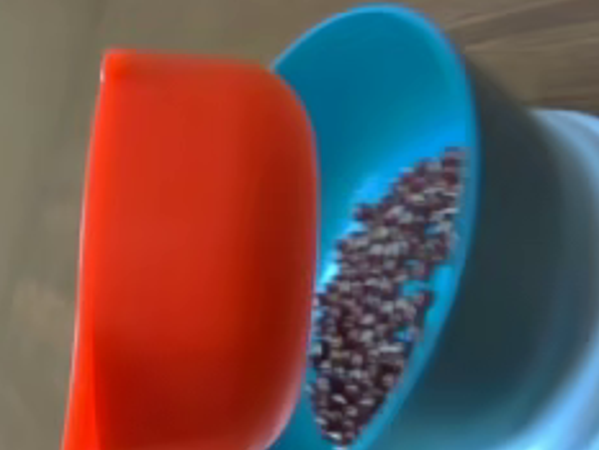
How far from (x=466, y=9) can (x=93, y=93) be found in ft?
1.936

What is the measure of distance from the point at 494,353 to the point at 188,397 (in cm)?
15.3

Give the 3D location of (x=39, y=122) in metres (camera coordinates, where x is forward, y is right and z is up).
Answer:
(1.034, -0.326, 0.133)

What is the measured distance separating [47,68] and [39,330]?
1.185 ft

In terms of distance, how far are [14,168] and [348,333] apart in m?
0.790

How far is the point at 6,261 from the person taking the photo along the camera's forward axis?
1.029m

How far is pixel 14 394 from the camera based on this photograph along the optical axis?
858mm

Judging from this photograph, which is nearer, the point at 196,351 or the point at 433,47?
the point at 196,351

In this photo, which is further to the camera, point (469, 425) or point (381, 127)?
point (381, 127)

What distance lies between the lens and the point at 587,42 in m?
0.359

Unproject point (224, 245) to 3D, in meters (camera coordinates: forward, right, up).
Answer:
(0.096, -0.009, -0.002)

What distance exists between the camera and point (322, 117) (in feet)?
1.131

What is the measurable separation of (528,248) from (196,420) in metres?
0.158

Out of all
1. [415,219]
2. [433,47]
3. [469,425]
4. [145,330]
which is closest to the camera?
[145,330]

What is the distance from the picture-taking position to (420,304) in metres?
0.314

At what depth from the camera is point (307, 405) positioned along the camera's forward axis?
343mm

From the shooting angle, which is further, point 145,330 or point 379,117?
point 379,117

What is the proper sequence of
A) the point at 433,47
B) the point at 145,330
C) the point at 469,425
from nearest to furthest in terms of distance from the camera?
1. the point at 145,330
2. the point at 469,425
3. the point at 433,47

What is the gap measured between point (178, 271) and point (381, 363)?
23.3 centimetres

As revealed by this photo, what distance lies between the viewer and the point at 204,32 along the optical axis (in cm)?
70.7

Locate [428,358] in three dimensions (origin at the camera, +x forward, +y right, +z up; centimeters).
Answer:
(21.5, 3.0, -3.3)

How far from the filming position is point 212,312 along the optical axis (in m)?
0.094

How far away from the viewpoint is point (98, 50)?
0.968 meters
